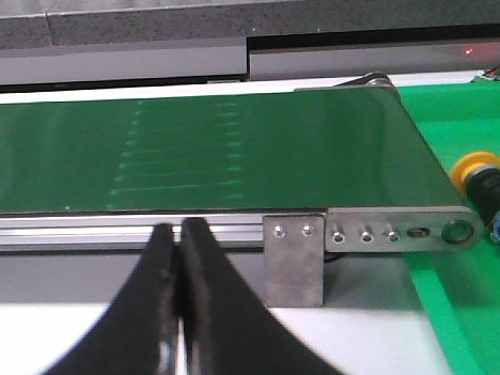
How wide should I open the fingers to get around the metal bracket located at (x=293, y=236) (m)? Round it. 0.03 meters
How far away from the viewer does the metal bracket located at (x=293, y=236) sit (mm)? 291 millimeters
